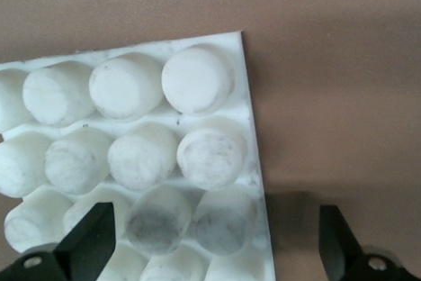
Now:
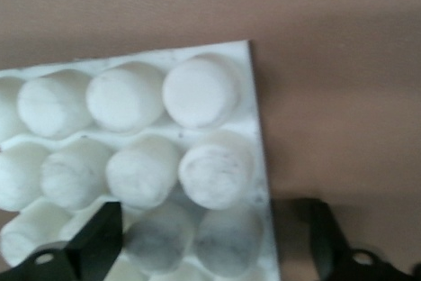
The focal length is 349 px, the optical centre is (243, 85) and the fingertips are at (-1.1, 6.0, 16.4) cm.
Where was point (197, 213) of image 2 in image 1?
[195, 197]
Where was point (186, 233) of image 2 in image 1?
[184, 215]
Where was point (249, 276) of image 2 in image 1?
[244, 253]
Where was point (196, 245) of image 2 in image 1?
[194, 225]
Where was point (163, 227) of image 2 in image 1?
[162, 209]
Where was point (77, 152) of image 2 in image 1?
[80, 139]
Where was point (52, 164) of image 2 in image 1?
[56, 150]
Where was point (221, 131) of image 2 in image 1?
[216, 116]
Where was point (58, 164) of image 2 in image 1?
[61, 150]
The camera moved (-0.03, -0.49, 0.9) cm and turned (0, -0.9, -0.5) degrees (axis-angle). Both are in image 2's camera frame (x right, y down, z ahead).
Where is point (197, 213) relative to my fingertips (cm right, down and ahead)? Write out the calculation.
Match in image 1: (195, 197)
Lens distortion: small
With the camera's turn undone = (195, 197) rotated by (0, 0.9, 0.5) degrees = (200, 196)
Parallax in y = 196 - 213 = -17 px
Pixels from centre = 196 - 85 = 111 px
Depth = (focal length × move down - pixels from centre × move ahead) / parallax = (349 × (-0.49) - 111 × 0.9) / (-17) = (-171.01 - 99.9) / (-17) = -270.91 / (-17) = 15.9 cm
Right of the camera = (x - centre x) × depth / focal length = (197 - 243) × 15.9 / 349 = -2.1 cm
Down from the camera = (y - centre y) × depth / focal length = (213 - 85) × 15.9 / 349 = 5.8 cm
From the fingertips = (right, down, depth) - fingertips = (-2.1, 5.8, 15.9) - (-1.1, 6.0, 16.4) = (-1.0, -0.2, -0.5) cm
If I closed now, would that point be between the fingertips? yes
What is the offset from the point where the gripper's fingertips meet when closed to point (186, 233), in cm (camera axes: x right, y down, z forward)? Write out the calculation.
Match in image 1: (184, 215)
Lens distortion: small
With the camera's turn undone = (184, 215) rotated by (0, 0.9, 0.5) degrees = (188, 214)
Parallax in y = 214 - 233 = -19 px
Pixels from centre = 214 - 85 = 129 px
Depth = (focal length × move down - pixels from centre × move ahead) / parallax = (349 × (-0.49) - 129 × 0.9) / (-19) = (-171.01 - 116.1) / (-19) = -287.11 / (-19) = 15.1 cm
Right of the camera = (x - centre x) × depth / focal length = (186 - 243) × 15.1 / 349 = -2.5 cm
Down from the camera = (y - centre y) × depth / focal length = (233 - 85) × 15.1 / 349 = 6.4 cm
From the fingertips = (right, down, depth) - fingertips = (-2.5, 6.4, 15.1) - (-1.1, 6.0, 16.4) = (-1.4, 0.4, -1.3) cm
If I closed now, would that point be between the fingertips? yes
